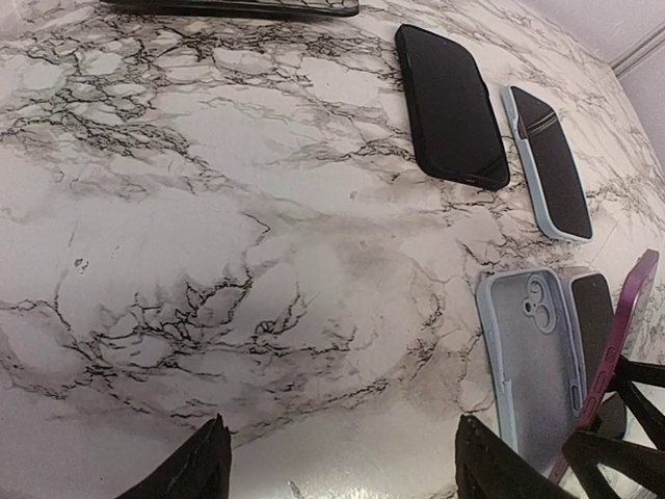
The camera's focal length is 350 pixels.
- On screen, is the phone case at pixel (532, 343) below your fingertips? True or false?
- false
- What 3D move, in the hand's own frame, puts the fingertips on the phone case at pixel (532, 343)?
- right by 12.6cm, down by 4.9cm, forward by 9.8cm
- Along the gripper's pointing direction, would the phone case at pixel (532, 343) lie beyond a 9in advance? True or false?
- false
